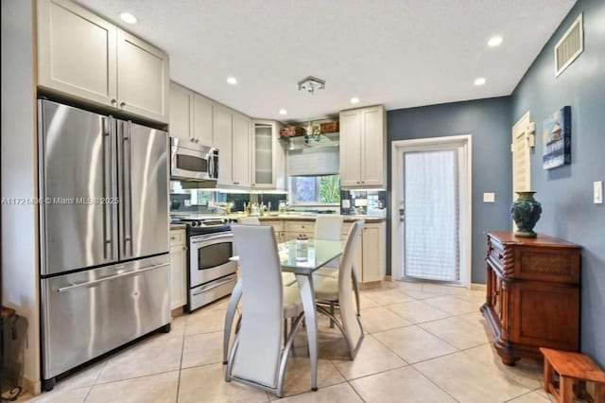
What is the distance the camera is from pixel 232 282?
12.2 ft

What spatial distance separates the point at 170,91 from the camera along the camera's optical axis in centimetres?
320

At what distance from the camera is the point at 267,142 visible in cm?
477

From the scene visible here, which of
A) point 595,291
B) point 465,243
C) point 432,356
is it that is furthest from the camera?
point 465,243

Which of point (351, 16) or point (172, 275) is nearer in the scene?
point (351, 16)

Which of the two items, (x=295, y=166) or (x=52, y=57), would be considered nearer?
(x=52, y=57)

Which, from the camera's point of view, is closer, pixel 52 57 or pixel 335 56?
pixel 52 57

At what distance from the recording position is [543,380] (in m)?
1.99

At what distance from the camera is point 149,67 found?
2553 millimetres

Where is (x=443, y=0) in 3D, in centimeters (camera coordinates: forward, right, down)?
(200, 91, -130)

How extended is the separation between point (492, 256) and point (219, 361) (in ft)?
7.59

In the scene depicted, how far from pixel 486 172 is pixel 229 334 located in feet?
11.5

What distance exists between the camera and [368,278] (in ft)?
13.0

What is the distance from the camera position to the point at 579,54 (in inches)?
78.7

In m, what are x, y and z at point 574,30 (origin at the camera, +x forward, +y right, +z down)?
(2.04, 1.79, -1.13)

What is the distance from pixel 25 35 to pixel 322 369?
2824mm

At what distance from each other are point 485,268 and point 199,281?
3421mm

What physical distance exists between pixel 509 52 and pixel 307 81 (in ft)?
5.93

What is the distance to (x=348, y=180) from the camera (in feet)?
14.0

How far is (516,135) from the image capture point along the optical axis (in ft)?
11.2

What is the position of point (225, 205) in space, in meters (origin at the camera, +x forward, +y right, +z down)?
(4.45, -1.11, 0.06)

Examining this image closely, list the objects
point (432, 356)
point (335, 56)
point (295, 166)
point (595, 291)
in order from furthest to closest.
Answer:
point (295, 166), point (335, 56), point (432, 356), point (595, 291)

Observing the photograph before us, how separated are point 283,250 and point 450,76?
8.02 ft
